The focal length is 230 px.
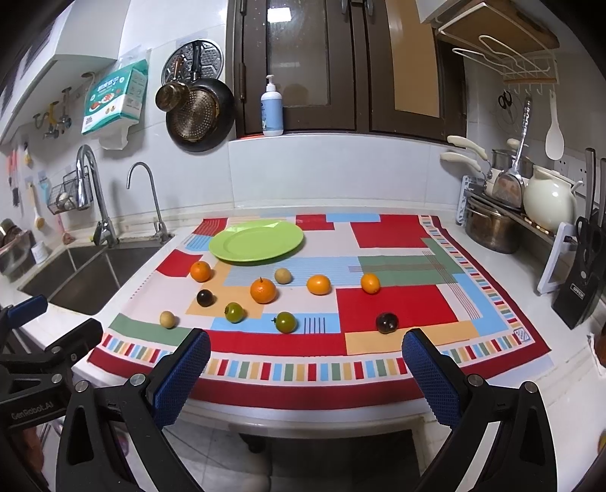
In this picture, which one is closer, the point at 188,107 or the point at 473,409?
the point at 473,409

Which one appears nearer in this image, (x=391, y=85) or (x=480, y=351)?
(x=480, y=351)

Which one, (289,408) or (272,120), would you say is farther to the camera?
(272,120)

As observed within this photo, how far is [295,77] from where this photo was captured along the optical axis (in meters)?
0.540

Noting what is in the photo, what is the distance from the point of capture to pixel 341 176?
2.021 ft

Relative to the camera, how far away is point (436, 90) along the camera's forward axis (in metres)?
0.514

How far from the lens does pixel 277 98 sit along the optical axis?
1.689 ft

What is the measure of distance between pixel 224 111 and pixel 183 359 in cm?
62.1

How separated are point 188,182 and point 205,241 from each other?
229mm

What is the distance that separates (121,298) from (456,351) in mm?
578

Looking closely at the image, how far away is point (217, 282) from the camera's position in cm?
40.2

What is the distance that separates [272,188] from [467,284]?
0.548m

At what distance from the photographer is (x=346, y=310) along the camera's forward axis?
1.096ft

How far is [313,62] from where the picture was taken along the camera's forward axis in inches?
20.19

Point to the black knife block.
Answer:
(581, 291)

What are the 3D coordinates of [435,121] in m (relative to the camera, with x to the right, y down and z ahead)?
(0.410, -0.443, 0.562)

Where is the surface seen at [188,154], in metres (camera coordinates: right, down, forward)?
(-0.353, -0.317, 0.581)

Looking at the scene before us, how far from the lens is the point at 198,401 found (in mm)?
201
